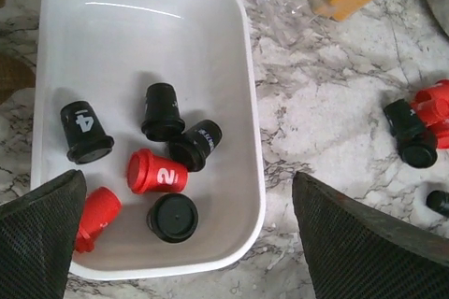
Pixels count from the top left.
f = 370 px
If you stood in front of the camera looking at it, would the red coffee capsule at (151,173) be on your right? yes
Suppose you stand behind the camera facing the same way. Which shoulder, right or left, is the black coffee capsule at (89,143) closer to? left
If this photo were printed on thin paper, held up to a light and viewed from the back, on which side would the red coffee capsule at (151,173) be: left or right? right
